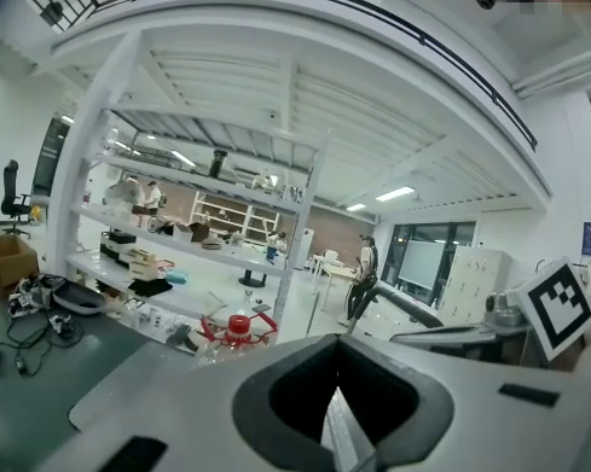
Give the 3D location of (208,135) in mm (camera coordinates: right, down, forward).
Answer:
(-777, -859, 1465)

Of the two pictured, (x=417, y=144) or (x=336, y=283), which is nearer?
(x=417, y=144)

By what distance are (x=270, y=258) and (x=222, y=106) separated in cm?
272.9

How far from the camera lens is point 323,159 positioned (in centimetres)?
112.8

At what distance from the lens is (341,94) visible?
1.728 metres

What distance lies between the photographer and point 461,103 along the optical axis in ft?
3.284

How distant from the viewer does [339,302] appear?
149.37 inches

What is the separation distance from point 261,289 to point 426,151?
12.026ft

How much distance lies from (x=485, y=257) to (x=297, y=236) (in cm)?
292.8

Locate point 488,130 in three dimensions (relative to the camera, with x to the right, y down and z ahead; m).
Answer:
(1.796, -1.084, 1.022)

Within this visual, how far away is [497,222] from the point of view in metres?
1.996

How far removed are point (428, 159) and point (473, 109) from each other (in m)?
0.961

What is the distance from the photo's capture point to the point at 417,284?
156.94 inches

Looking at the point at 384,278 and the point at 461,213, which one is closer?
the point at 461,213

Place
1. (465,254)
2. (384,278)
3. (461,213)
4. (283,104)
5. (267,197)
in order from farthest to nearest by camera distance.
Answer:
(384,278)
(461,213)
(465,254)
(283,104)
(267,197)

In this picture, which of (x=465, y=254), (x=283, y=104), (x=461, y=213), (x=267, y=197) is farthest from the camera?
(x=461, y=213)

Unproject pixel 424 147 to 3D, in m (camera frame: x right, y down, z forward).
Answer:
(1.699, -1.248, 1.960)

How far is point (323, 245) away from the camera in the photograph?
17.477 ft

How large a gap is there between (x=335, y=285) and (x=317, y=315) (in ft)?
8.173

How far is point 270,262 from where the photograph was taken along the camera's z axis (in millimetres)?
1260

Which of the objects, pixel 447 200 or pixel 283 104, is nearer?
pixel 283 104

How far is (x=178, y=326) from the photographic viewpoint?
1405mm

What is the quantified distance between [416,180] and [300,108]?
2.409m
